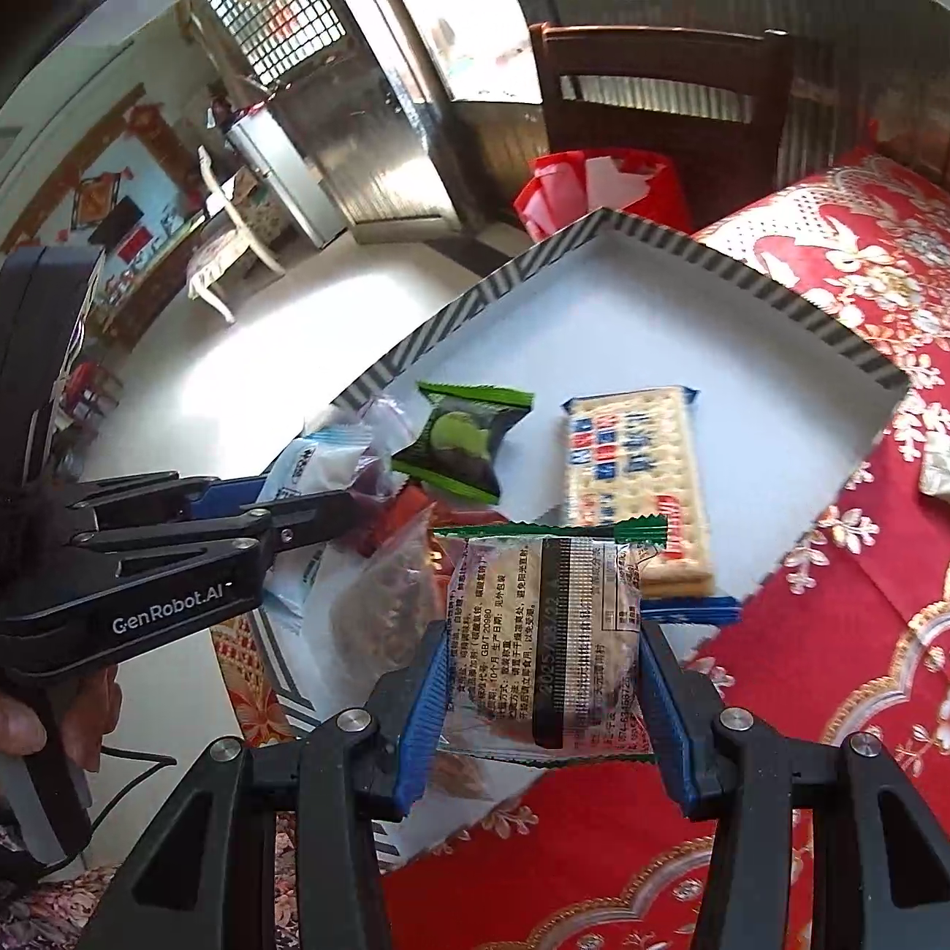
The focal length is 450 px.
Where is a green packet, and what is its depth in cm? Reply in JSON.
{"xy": [452, 453], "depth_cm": 21.1}
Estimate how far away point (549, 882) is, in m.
0.15
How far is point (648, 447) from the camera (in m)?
0.18
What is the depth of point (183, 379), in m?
2.01
